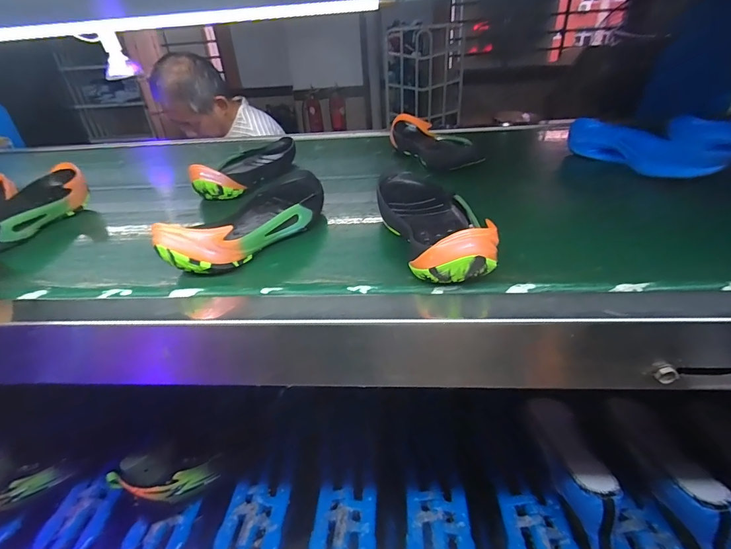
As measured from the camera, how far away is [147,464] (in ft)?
1.853

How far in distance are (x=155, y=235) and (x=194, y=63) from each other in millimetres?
998

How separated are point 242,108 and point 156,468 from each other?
1172 mm

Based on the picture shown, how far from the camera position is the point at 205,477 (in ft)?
2.005

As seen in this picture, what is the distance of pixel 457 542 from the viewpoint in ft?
1.801

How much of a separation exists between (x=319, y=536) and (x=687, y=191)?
2.347 ft

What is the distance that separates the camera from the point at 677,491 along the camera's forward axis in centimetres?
51.6

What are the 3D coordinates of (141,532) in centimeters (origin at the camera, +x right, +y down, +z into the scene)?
(-34.1, 39.3, 58.1)

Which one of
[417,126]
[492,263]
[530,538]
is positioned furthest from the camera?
[417,126]

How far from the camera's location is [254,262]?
0.404 metres

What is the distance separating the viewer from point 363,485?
0.630 metres

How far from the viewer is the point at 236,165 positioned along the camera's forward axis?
2.297 ft

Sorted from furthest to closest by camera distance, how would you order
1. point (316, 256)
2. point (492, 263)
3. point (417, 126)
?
point (417, 126)
point (316, 256)
point (492, 263)

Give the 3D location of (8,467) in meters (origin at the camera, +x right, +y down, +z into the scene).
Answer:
(-0.549, 0.298, 0.586)

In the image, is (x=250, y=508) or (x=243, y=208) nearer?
(x=243, y=208)

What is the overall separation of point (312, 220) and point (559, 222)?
2.309 feet

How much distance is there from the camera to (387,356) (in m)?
0.678

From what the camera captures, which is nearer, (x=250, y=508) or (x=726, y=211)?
(x=726, y=211)

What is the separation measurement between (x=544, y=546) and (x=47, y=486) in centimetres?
77.1

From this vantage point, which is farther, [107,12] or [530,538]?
[107,12]

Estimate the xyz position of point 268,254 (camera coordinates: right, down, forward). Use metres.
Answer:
(-0.106, -0.021, 0.418)

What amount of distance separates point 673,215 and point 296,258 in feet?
1.944

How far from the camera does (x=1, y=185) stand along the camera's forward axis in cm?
56.9
